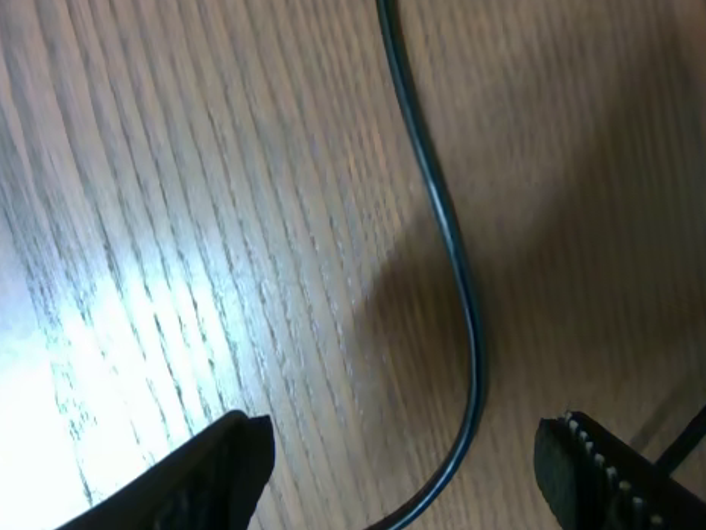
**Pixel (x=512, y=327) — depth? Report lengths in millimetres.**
141mm

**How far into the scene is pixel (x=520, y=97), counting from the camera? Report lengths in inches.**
5.3in

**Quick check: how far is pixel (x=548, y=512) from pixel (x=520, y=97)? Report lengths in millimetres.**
125mm

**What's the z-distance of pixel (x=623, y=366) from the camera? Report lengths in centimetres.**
14.1cm

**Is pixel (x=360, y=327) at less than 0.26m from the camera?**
yes

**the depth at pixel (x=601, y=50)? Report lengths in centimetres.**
13.3cm

